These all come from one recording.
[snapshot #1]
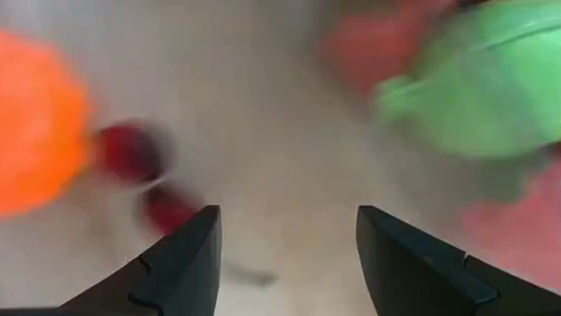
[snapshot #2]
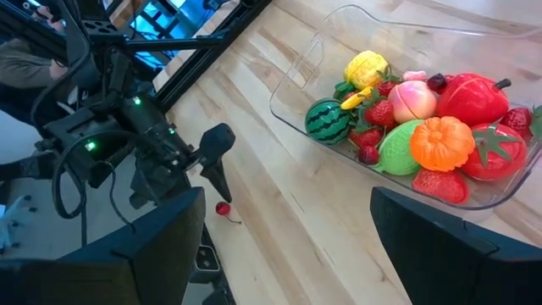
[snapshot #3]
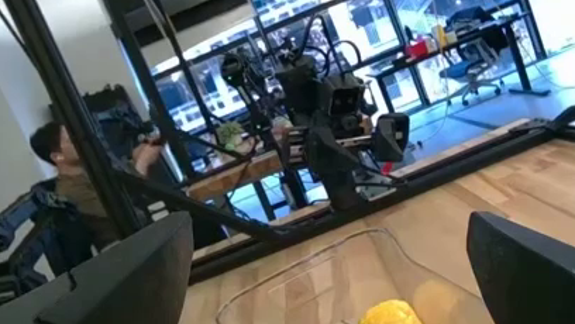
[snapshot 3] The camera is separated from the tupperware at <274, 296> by 62.3 centimetres.
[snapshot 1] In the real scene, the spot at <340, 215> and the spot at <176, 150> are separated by 6.6 centimetres, point to point.
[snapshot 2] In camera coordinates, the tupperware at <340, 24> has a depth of 48.9 centimetres.
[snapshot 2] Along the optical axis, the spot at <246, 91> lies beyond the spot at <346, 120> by 20.8 centimetres.
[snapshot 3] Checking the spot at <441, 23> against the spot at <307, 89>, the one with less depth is the spot at <307, 89>.
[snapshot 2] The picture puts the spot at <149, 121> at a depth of 36.1 centimetres.
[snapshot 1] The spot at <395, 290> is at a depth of 8.6 centimetres.
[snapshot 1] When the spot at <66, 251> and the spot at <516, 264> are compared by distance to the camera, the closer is the spot at <66, 251>.
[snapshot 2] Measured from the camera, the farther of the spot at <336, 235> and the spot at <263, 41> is the spot at <263, 41>.
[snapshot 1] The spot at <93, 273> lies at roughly 13.4 centimetres from the camera.
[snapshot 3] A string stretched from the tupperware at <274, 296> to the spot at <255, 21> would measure 393.3 centimetres.
